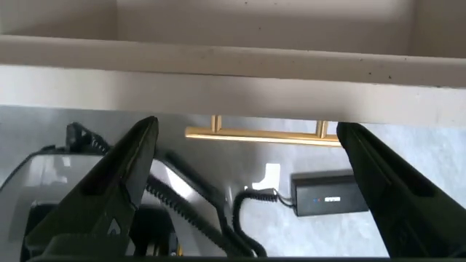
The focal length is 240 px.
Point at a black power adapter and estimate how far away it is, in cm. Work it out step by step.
Position in the image: (325, 192)
Edges: (327, 171), (330, 213)
Apparent span = sqrt((330 - 327)**2 + (213 - 171)**2) = 42 px
Actual span ~ 12.6 cm
Depth = focal length * actual span / apparent span = 240 * 12.6 / 42 = 72.0 cm
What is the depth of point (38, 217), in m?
0.492
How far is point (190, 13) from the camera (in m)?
0.277
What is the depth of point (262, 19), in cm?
27.7
